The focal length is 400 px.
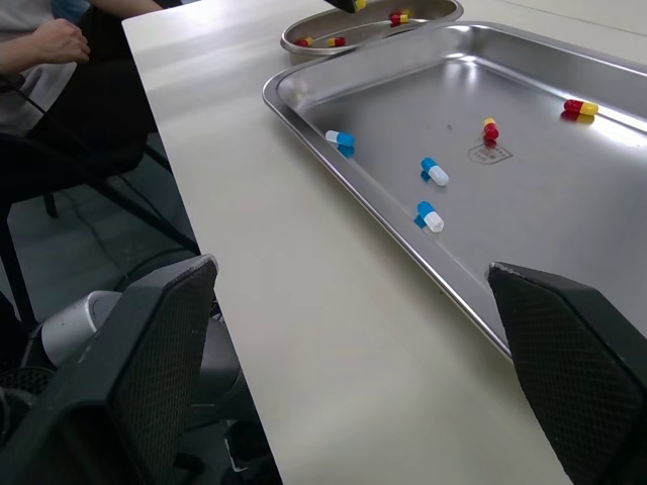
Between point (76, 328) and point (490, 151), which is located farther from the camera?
point (76, 328)

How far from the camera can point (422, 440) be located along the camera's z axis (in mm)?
131

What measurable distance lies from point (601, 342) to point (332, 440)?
0.098 meters

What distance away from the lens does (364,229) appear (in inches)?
8.18

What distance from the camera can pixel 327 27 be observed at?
1.343ft

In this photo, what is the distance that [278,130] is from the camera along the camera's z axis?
29.4cm

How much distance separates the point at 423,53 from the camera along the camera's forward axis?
332 millimetres

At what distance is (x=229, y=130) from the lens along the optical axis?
30.3 cm

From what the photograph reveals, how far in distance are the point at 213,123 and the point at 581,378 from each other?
0.306m

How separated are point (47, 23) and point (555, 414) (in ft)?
3.532

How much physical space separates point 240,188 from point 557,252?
7.01 inches

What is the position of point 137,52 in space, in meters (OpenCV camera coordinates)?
(-0.228, -0.236, 0.473)

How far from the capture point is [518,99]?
0.283m

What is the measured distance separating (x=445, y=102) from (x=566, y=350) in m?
0.257

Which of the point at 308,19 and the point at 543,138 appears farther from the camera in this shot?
the point at 308,19

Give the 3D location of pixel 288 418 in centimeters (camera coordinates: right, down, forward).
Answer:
(-1.3, 6.3, 14.2)

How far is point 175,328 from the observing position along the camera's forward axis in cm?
7.3

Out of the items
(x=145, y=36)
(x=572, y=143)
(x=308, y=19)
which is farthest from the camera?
(x=145, y=36)

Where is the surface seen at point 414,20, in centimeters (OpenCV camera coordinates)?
(9.5, -23.9, 41.5)

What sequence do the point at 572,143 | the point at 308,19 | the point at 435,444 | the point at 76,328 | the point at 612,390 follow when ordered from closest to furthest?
the point at 612,390 → the point at 435,444 → the point at 572,143 → the point at 76,328 → the point at 308,19

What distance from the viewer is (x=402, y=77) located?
32.8 centimetres

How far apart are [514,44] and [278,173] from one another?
228mm

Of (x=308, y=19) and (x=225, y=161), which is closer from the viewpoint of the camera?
(x=225, y=161)
